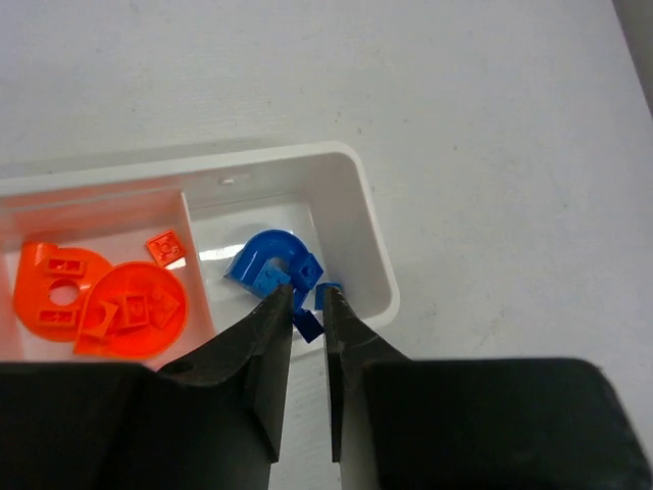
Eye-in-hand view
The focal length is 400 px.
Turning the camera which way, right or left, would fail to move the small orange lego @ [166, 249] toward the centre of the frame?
right
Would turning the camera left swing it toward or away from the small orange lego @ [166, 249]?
toward
